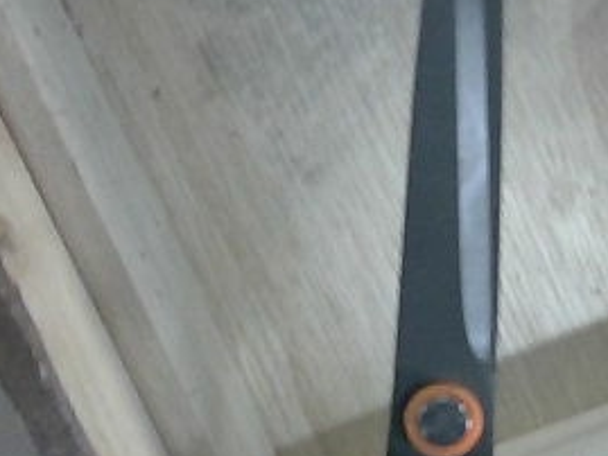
How far away from the viewer does the surface at column 475, row 32 sit? It's about 13.7 centimeters away.
How far off is the surface at column 10, row 342 from the surface at column 568, row 23? Looks like 13.8 centimeters.
How far off is the surface at column 116, row 224 from whoever took this picture? Its depth is about 23.5 centimeters.
What is the depth value of the surface at column 401, row 37? About 24.4 centimeters.
Tell me the distance from the viewpoint to the surface at column 317, row 450. 26.0 centimeters, roughly.
Find the real distance, not the image one, between the surface at column 116, row 224 and the surface at column 317, row 450. Around 7.5 centimeters.
